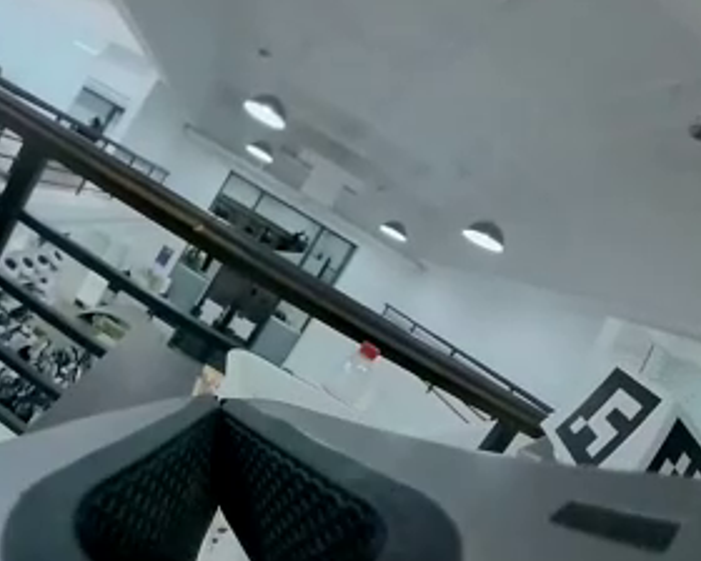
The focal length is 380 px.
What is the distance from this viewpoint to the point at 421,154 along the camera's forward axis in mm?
5494

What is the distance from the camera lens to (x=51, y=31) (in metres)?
3.46

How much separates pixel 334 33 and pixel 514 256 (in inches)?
182.35

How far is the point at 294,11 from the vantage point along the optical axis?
359.2cm

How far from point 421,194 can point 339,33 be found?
337.9cm

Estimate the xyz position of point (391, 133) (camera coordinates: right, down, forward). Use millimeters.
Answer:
(665, -2060, 5369)

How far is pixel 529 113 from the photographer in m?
3.85

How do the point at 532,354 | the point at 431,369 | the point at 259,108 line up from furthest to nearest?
the point at 532,354, the point at 259,108, the point at 431,369

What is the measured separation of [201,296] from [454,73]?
259.69 inches

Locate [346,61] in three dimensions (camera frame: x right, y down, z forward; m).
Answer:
(0.087, -2.603, 4.207)

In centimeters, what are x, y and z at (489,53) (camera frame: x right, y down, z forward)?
(144.1, -204.6, 334.0)

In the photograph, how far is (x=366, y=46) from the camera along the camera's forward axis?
3832 millimetres

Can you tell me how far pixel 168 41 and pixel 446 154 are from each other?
3.94 meters

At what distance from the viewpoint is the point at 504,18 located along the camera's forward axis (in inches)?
113.95

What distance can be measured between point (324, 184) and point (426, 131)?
2375 mm

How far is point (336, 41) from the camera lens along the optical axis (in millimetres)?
3914

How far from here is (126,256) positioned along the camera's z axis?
23.290 feet

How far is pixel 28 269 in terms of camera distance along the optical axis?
11.352 ft

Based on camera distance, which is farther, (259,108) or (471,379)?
(259,108)

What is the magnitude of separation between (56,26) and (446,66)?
17.268 feet

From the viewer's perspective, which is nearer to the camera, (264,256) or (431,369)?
(264,256)

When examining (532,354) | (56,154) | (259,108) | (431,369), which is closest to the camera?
(56,154)

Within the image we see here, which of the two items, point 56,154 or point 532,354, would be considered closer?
point 56,154
